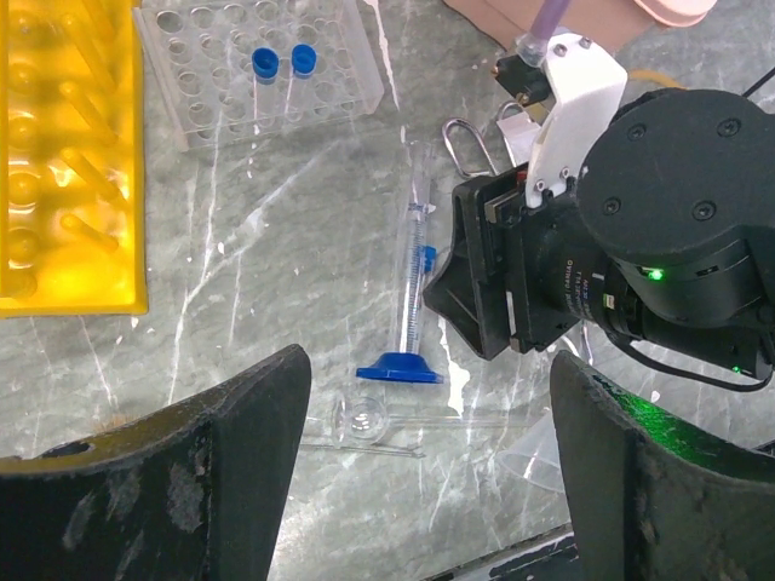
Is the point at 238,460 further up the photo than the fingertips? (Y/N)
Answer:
N
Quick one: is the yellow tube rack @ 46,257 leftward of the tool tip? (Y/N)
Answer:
Y
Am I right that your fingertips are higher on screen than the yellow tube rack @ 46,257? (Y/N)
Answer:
N
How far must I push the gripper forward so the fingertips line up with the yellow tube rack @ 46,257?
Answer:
Roughly 11.6 centimeters
